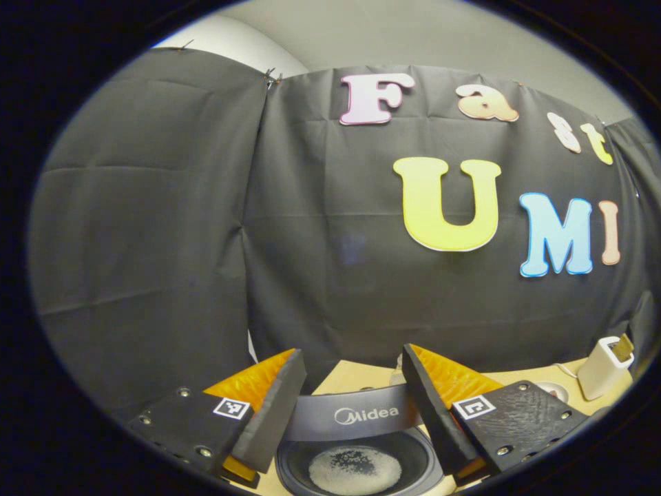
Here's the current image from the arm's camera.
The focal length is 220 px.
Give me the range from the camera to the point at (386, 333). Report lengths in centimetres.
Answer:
Roughly 63.8 centimetres
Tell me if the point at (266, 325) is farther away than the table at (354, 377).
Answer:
Yes
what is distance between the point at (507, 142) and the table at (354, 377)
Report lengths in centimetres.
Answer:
Roughly 106.6 centimetres
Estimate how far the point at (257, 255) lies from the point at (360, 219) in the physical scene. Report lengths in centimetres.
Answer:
Roughly 39.0 centimetres
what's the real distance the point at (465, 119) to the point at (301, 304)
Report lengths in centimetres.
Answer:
Roughly 96.1 centimetres
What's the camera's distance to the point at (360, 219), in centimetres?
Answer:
Roughly 64.9 centimetres
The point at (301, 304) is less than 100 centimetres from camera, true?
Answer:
Yes
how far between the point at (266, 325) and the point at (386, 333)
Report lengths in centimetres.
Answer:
Roughly 44.2 centimetres
